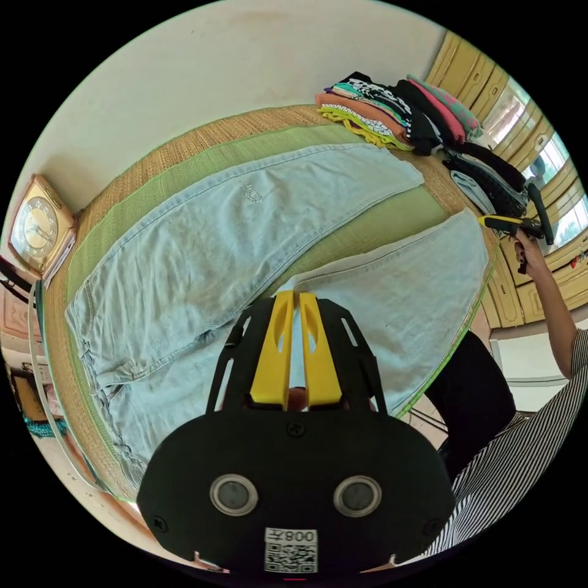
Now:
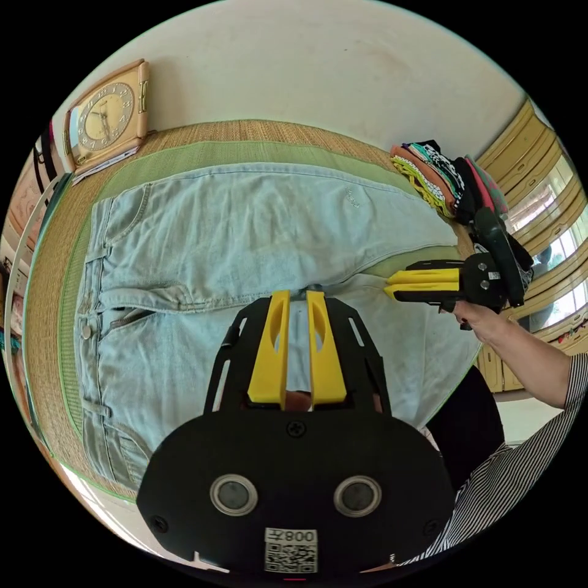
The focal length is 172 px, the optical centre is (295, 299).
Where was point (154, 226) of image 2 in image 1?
[103, 316]
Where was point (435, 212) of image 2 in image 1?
[386, 151]
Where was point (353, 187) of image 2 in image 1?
[254, 177]
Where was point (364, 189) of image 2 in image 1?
[269, 172]
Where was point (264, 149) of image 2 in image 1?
[162, 183]
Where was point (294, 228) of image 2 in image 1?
[188, 273]
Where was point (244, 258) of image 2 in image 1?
[155, 327]
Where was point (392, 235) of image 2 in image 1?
[312, 214]
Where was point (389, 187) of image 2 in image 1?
[310, 150]
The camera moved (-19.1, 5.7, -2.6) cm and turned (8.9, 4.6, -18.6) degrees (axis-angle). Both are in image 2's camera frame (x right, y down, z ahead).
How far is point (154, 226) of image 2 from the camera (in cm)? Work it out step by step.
In image 1: (103, 316)
Lens distortion: too large to triangulate
Depth by eye ≈ 22.2 cm
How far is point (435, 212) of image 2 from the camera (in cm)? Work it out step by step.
In image 1: (386, 151)
Lens distortion: too large to triangulate
Depth by eye ≈ 55.4 cm
